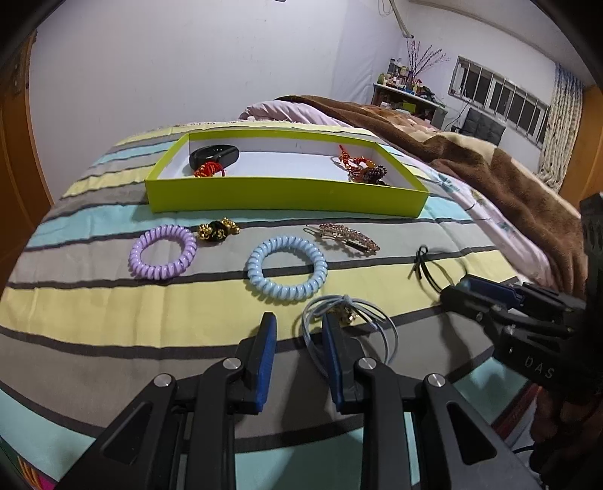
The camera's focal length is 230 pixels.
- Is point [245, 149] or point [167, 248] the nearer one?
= point [167, 248]
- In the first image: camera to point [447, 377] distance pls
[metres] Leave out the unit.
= 0.107
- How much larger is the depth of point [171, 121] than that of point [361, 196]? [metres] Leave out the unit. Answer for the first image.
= 0.749
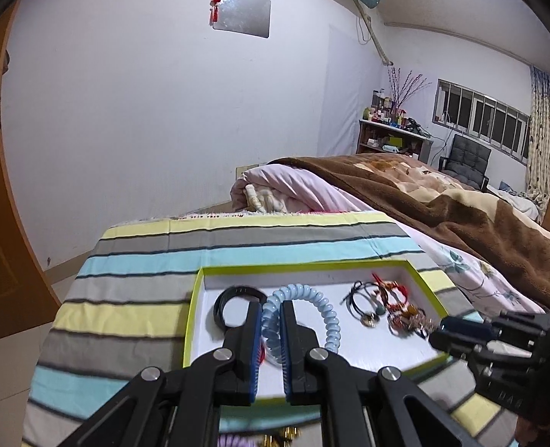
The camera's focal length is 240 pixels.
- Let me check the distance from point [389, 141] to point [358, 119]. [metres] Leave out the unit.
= 0.397
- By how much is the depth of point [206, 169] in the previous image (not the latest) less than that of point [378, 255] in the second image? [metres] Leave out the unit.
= 0.148
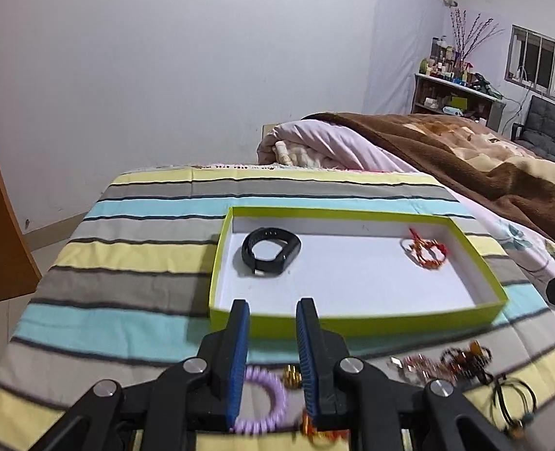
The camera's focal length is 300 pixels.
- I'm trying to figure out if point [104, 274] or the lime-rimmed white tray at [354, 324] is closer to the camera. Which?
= lime-rimmed white tray at [354, 324]
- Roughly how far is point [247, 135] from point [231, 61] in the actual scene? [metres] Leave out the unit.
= 0.387
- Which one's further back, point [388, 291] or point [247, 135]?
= point [247, 135]
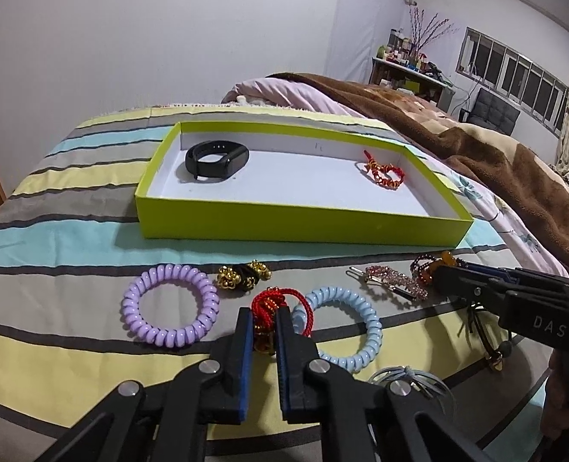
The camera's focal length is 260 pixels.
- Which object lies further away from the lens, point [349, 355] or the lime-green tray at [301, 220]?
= lime-green tray at [301, 220]
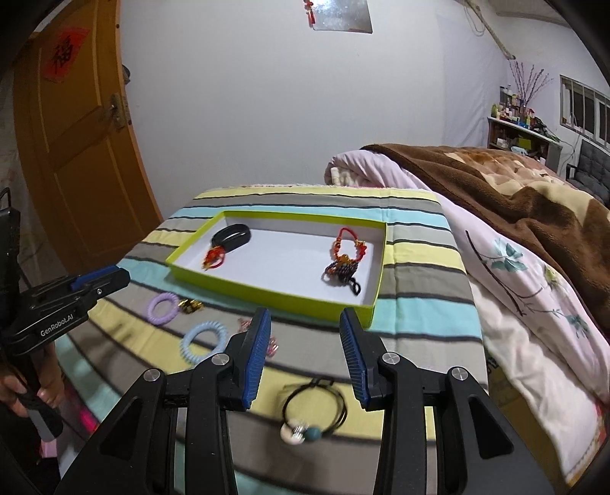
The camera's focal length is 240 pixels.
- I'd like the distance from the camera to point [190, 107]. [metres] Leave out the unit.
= 0.995
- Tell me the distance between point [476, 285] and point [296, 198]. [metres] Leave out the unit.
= 0.397
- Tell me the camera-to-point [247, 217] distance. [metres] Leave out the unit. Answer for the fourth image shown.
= 0.161
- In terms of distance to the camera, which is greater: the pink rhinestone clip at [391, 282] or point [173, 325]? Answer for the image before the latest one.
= pink rhinestone clip at [391, 282]
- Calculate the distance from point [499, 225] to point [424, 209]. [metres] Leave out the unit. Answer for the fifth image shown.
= 0.250
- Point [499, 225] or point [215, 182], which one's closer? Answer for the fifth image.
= point [499, 225]
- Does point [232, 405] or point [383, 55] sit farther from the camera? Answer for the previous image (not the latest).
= point [383, 55]
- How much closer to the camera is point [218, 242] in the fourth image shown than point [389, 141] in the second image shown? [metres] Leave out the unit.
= 2.013
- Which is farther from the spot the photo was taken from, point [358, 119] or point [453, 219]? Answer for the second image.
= point [358, 119]
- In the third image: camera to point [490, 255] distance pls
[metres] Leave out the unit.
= 0.320
